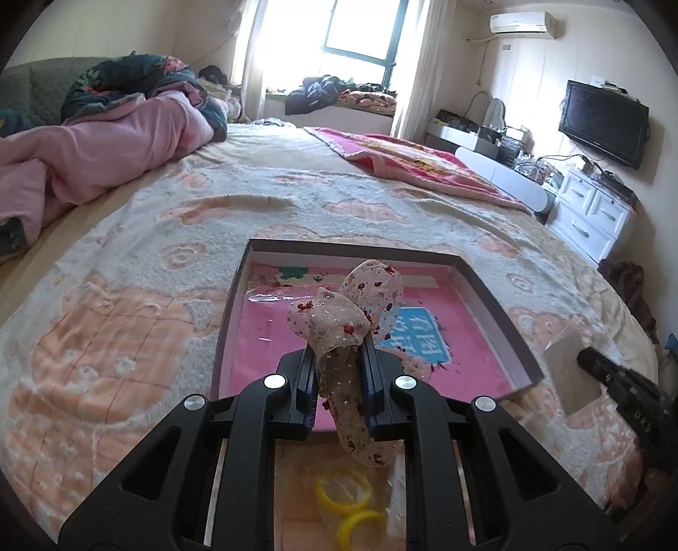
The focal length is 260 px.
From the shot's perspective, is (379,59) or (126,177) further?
(379,59)

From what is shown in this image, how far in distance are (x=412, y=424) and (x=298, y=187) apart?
22.48 inches

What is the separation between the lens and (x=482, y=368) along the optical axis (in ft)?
0.80

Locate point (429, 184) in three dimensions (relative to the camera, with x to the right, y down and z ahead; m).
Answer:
(0.285, -0.268, 0.754)

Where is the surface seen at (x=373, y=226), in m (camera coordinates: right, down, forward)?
(0.065, -0.080, 0.476)

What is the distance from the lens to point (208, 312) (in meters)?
0.25

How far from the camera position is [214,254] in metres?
0.34

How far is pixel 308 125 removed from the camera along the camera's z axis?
2.40 meters

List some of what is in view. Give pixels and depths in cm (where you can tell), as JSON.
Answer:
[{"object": "clear bag", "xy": [348, 505]}, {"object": "shallow box", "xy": [496, 305], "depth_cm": 28.6}]

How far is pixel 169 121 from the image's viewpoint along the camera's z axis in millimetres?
538

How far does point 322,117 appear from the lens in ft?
7.83

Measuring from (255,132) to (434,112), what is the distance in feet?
7.63

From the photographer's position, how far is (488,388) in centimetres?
22.1

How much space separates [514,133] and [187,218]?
101.67 inches

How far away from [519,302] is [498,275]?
0.249 feet

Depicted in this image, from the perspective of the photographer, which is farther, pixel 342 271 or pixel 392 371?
pixel 342 271

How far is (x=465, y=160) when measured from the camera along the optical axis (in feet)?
6.70

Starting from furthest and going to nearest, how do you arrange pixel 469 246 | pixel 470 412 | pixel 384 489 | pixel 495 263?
pixel 469 246, pixel 495 263, pixel 384 489, pixel 470 412
